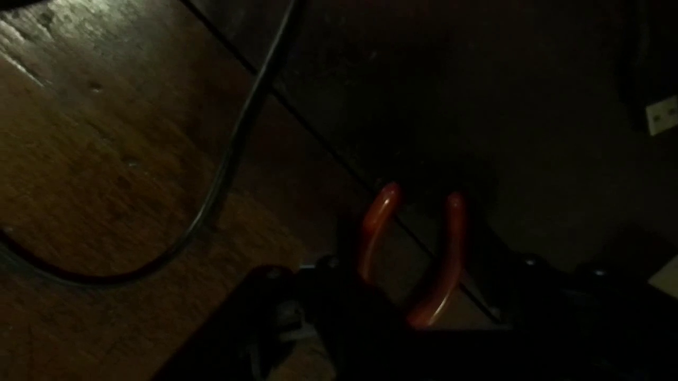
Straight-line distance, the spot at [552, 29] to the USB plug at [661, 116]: 5 centimeters.
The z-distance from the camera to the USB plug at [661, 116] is 15 centimeters.
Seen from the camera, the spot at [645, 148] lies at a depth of 16 centimeters.
